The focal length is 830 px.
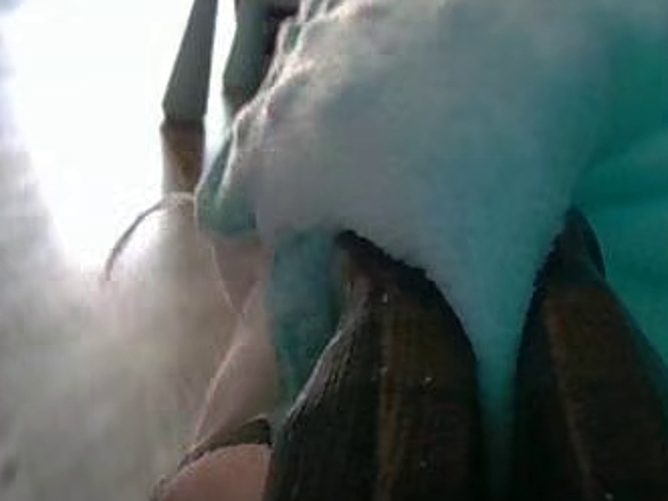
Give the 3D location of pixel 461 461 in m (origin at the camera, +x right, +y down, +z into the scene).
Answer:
(0.009, 0.015, 0.060)

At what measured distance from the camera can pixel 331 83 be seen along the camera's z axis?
0.088 meters

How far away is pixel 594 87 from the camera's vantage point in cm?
9.3

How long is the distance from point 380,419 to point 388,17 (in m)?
0.052

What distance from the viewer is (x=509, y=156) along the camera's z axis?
0.077m

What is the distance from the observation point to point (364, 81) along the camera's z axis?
0.084 meters

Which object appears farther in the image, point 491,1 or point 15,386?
point 15,386

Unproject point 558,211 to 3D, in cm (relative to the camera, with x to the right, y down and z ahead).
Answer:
(2.2, -0.4, 8.0)

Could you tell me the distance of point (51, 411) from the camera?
78.3 cm

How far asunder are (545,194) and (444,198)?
0.039ft

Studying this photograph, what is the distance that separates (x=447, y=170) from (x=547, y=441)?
2.5 cm

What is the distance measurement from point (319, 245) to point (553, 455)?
3.4cm

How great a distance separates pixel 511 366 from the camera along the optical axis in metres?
0.069

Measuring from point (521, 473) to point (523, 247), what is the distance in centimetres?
1.9

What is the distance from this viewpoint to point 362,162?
0.261ft

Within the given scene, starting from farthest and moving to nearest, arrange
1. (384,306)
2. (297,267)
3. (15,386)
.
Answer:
(15,386) → (297,267) → (384,306)

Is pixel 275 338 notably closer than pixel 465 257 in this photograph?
No

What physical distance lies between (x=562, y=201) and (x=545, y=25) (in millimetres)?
25

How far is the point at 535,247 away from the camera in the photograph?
74 millimetres

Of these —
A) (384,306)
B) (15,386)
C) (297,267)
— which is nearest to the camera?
(384,306)

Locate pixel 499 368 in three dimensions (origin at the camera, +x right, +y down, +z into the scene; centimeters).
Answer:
(1.4, 1.0, 6.8)

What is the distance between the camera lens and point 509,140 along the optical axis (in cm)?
7.8
